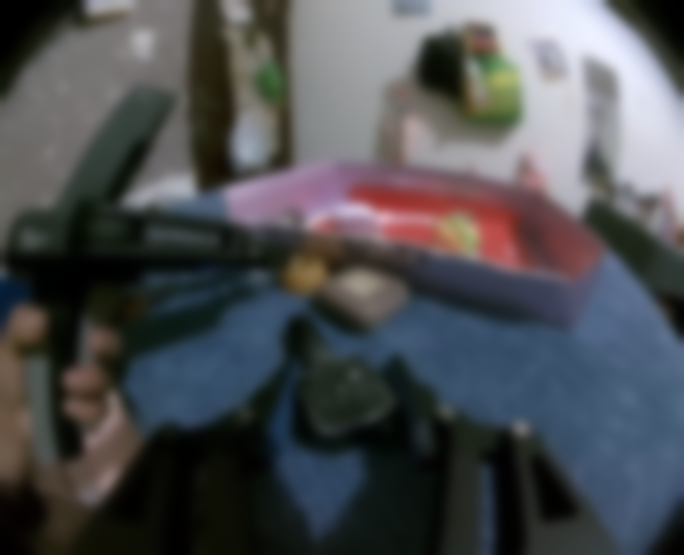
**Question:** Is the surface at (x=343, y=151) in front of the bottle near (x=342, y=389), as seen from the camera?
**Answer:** No

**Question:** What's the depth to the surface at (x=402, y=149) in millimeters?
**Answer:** 1144 millimeters

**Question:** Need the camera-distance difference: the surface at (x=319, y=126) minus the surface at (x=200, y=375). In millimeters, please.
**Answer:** 1190 millimeters

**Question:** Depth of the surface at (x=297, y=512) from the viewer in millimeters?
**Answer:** 71 millimeters

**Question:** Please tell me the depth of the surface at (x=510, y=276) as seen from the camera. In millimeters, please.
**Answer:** 138 millimeters

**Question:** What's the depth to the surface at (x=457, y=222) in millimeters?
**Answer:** 214 millimeters

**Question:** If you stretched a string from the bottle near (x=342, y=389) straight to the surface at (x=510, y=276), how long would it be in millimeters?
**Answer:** 121 millimeters

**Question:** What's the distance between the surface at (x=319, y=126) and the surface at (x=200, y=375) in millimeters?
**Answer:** 1590 millimeters

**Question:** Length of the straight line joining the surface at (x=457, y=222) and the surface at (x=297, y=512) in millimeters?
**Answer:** 238 millimeters

